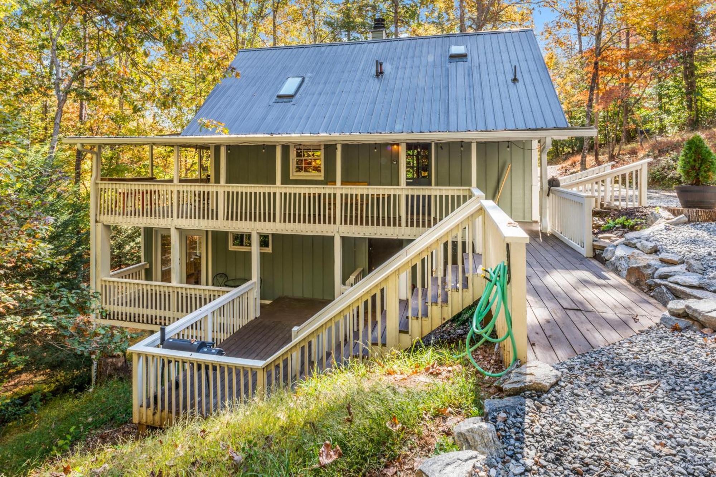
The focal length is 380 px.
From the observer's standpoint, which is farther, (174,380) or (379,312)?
(174,380)

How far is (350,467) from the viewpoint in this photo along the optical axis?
2.37 metres

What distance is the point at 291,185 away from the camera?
8.77 m

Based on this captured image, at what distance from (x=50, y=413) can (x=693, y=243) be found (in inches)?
484

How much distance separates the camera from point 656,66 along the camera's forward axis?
17.0 meters

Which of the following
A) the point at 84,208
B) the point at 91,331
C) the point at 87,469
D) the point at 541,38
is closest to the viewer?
the point at 87,469

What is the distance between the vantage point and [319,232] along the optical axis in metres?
8.90

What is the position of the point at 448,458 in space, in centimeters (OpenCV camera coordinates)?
(49, 120, 209)

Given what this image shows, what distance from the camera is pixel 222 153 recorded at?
8984mm

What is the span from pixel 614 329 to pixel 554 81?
23.3m

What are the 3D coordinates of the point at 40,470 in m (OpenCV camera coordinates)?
(-3.39, 2.49, 4.11)

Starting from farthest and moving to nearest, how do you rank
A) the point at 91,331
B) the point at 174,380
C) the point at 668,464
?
the point at 91,331
the point at 174,380
the point at 668,464

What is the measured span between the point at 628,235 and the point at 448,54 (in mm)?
7890

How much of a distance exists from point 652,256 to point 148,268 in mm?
12656

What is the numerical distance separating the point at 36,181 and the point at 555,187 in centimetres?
1395

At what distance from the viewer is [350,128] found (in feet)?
31.6

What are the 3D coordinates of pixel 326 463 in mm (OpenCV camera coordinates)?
(-195, 1400, 2387)

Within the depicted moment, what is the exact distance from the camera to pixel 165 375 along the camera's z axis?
5008 millimetres

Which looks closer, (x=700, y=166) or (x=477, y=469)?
(x=477, y=469)

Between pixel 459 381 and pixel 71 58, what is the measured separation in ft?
63.6

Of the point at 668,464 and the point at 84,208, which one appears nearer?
the point at 668,464

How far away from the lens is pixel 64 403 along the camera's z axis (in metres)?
8.82

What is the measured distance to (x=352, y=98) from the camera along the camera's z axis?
418 inches
